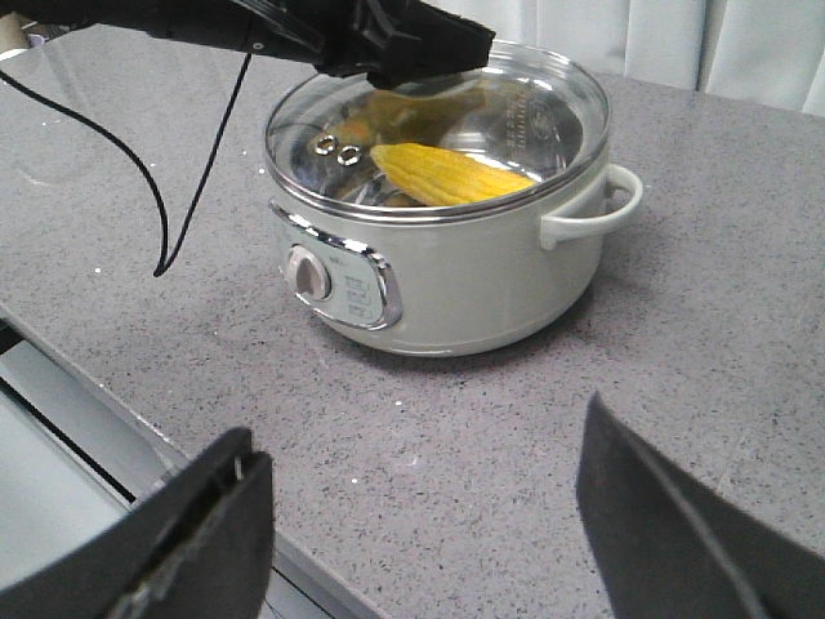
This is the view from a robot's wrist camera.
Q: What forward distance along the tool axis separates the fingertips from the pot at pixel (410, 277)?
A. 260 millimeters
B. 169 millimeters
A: A
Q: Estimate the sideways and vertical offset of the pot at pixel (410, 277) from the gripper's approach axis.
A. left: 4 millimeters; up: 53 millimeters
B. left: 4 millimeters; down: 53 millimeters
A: B
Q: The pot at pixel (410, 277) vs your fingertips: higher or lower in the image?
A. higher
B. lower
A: A
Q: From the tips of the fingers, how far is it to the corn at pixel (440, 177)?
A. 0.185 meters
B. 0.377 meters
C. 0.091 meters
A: B
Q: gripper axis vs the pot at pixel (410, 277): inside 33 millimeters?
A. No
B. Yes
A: A
